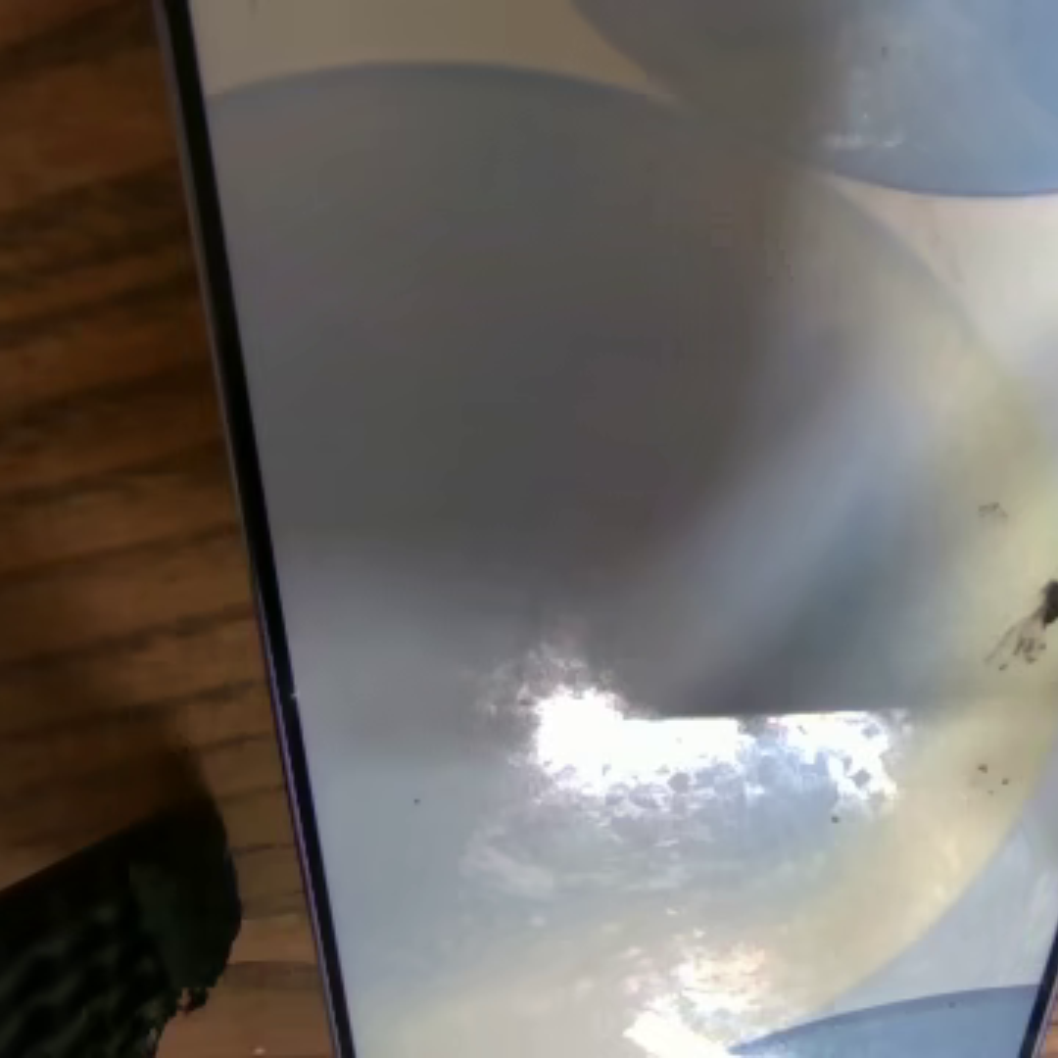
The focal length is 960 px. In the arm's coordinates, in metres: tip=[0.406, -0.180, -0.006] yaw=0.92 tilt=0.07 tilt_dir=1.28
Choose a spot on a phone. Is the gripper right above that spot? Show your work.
Phone: pixel (742, 298)
Going straight down, the gripper lands at: (639, 869)
Offset right in the picture ≈ 0.007 m
Offset up in the picture ≈ 0.057 m
Picture right, in the arm's axes = (cos(yaw), sin(yaw)) = (cos(0.92), sin(0.92)) = (0.606, 0.796)
Picture up, in the arm's axes = (-sin(yaw), cos(yaw)) = (-0.796, 0.606)
Move = offset right × picture right + offset up × picture up = 0.007 × (0.606, 0.796) + 0.057 × (-0.796, 0.606) = (-0.041, 0.040) m
Goal = tip + move = (0.406, -0.180) + (-0.041, 0.040) = (0.365, -0.140) m
Distance to move = √((-0.041)² + 0.040²) = 0.057 m
Lined up (within 0.02 m)? 0.057 ≥ 0.02, so no
